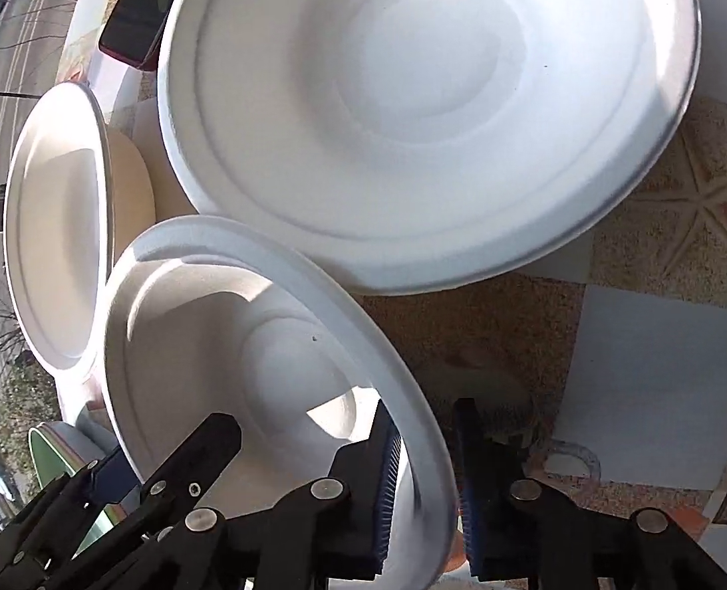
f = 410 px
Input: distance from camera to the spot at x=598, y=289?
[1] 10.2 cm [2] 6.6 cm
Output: 1
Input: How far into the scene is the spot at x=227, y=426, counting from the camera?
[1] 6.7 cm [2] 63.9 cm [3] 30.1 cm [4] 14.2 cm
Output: 4
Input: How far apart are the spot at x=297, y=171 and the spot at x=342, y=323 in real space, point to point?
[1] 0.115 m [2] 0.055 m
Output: 2
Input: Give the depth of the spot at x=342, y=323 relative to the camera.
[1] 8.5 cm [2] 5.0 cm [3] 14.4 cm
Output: 1
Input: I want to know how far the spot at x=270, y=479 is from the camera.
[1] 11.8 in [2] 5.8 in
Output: 2
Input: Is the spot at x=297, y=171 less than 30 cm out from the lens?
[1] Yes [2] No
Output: 1
